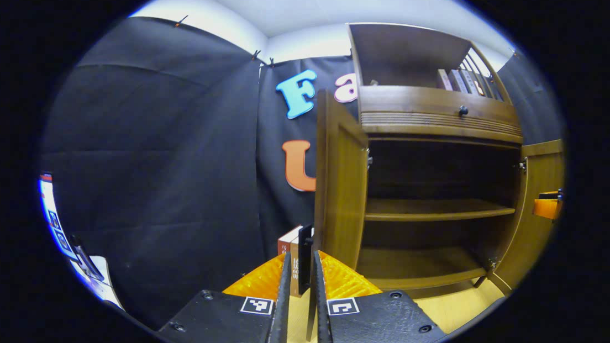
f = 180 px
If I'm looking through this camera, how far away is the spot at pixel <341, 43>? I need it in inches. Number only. 35.8
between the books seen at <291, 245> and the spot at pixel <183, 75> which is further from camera spot at pixel <183, 75>
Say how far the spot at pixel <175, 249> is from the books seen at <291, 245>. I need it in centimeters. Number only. 51.0
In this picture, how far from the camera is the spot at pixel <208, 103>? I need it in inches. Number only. 25.9
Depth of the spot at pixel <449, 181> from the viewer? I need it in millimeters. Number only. 543
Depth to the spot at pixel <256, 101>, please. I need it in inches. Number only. 35.4
